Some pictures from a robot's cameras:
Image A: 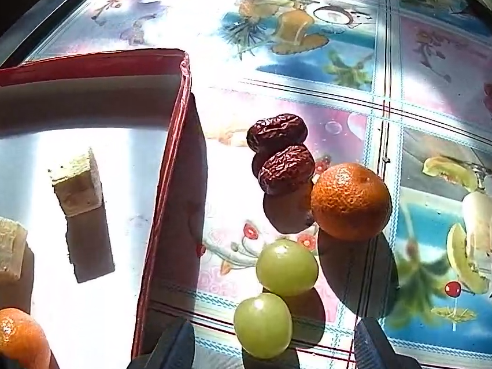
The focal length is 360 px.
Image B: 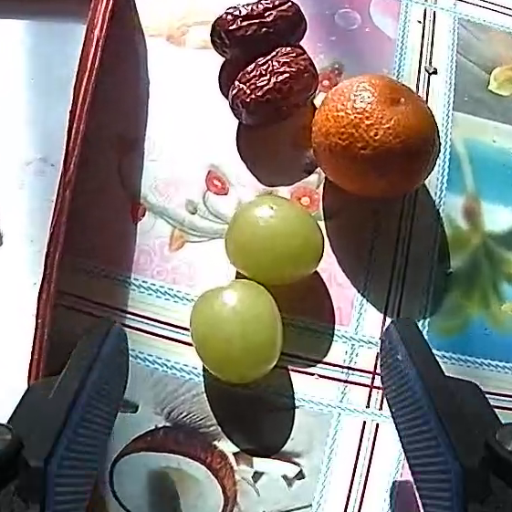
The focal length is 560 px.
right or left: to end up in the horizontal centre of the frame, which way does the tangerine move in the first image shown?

Left.

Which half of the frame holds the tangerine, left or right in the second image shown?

Right.

